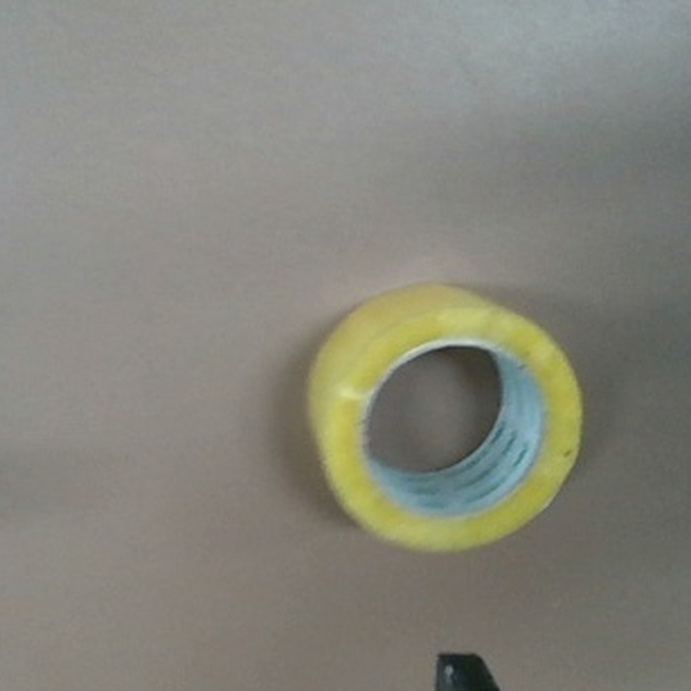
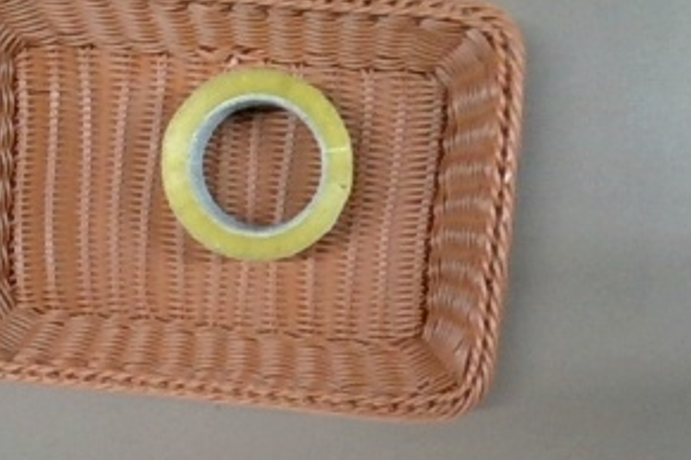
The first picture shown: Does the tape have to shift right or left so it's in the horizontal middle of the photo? Left
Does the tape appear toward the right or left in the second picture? Left
